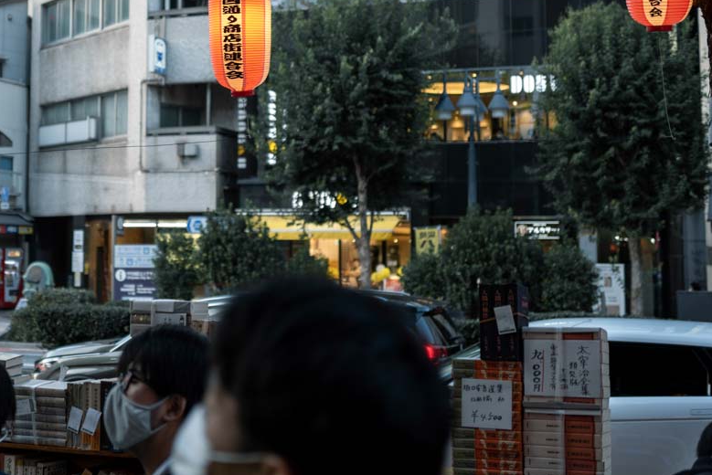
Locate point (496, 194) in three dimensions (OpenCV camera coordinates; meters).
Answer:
(3.54, -1.17, 31.82)

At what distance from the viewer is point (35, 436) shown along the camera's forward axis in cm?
633

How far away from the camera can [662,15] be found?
11518 mm

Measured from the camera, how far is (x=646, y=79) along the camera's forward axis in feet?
81.9

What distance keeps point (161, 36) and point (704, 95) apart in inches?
629

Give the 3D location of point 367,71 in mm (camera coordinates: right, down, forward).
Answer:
(240, -3568, 25794)

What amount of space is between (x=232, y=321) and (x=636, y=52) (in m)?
24.7

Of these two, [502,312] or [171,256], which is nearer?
[502,312]

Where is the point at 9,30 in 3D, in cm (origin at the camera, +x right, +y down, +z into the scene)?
(-1245, -744, 4143)

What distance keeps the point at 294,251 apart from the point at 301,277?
2544 cm

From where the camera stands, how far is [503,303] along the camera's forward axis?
18.6 ft

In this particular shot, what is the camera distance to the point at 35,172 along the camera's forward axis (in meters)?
39.3

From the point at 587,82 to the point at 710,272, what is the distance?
22.1 ft

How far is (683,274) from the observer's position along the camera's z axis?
3068 cm

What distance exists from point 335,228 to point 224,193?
3663mm

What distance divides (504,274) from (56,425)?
16300 mm

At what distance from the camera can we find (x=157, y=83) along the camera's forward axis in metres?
34.3

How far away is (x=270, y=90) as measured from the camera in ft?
89.5

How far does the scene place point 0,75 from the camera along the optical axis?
135ft
